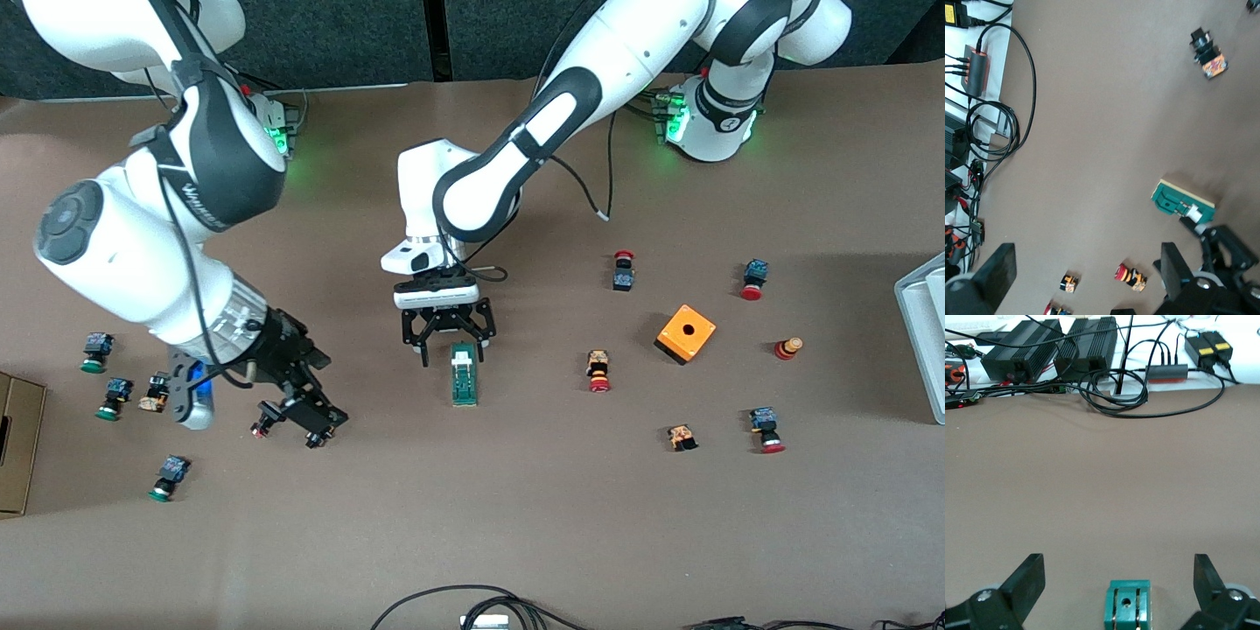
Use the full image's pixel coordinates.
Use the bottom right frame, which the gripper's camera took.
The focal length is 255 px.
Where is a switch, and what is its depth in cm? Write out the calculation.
Position in the image: (1127, 609)
Edge pixels: (1105, 605), (1149, 605)
Apparent size = 1149 - 1105 = 44 px
Real size ≈ 4.2 cm
Distance from the camera = focal length × real size / apparent size = 255 × 4.2 / 44 = 24.3 cm
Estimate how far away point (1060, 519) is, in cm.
35.7
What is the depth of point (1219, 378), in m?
0.549
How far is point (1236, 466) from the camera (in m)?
0.394
